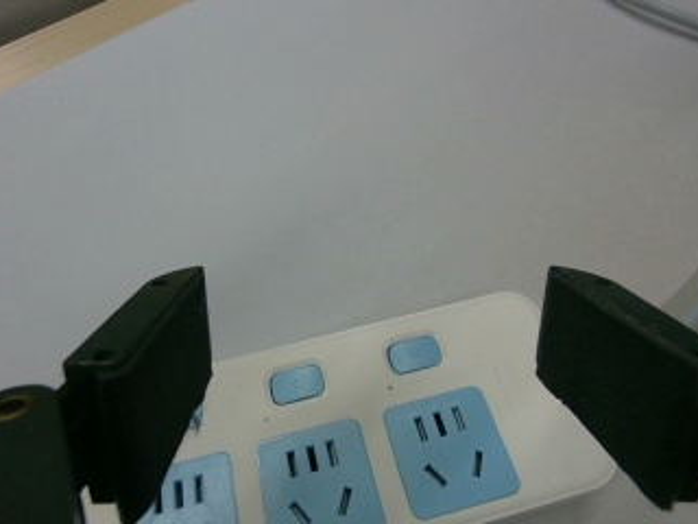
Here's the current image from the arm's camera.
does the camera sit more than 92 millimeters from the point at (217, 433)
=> Yes.
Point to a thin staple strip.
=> This image doesn't seem to have a thin staple strip in it.
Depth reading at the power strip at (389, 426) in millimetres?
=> About 155 millimeters.
